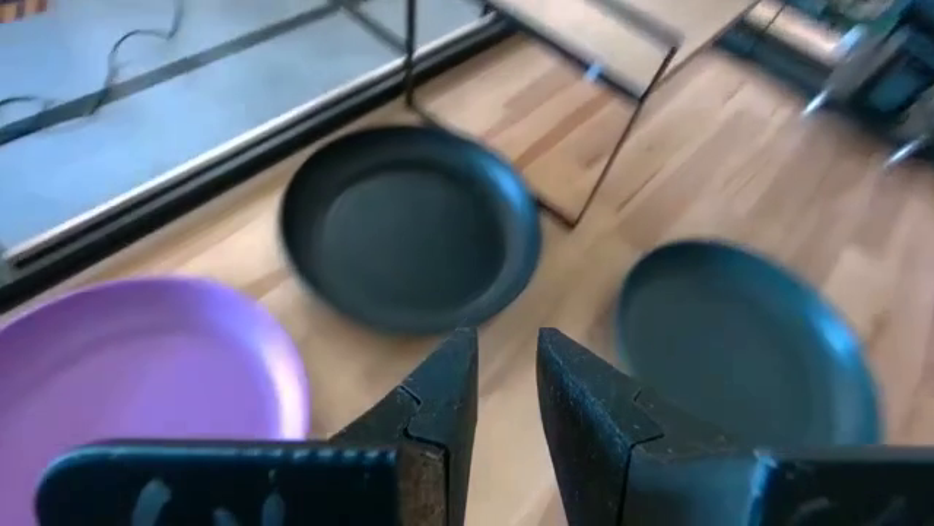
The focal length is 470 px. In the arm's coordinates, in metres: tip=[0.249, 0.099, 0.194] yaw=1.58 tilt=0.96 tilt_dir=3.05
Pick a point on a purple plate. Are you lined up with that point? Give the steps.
Purple plate: pixel (139, 364)
Going straight down, the gripper lands at: (437, 498)
Offset right in the image ~ -0.190 m
Offset up in the image ~ 0.069 m
Image right, in the arm's axes = (cos(yaw), sin(yaw)) = (cos(1.58), sin(1.58)) = (-0.009, 1.000)
Image up, in the arm's axes = (-sin(yaw), cos(yaw)) = (-1.000, -0.009)
Move = offset right * image right + offset up * image up = -0.190 * (-0.009, 1.000) + 0.069 * (-1.000, -0.009) = (-0.067, -0.191) m
Goal = tip + move = (0.249, 0.099) + (-0.067, -0.191) = (0.182, -0.092) m
Distance to move = sqrt((-0.067)**2 + (-0.191)**2) = 0.202 m
Lined up (within 0.02 m)? 0.202 >= 0.02, so no
